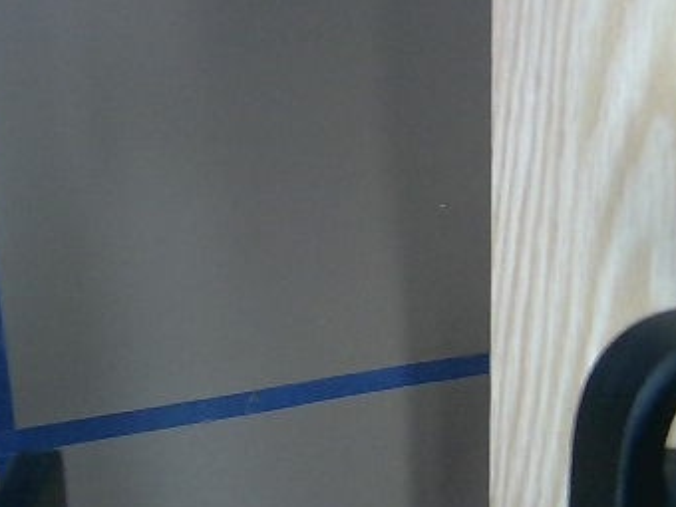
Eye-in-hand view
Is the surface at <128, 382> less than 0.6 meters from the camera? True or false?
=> true
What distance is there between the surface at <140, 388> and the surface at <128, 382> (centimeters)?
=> 0.6 centimeters
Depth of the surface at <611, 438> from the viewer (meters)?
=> 0.135 meters
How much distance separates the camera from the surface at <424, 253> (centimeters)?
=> 40.3 centimeters
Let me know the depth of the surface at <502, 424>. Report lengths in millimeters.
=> 234 millimeters
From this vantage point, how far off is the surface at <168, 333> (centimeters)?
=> 36.6 centimeters
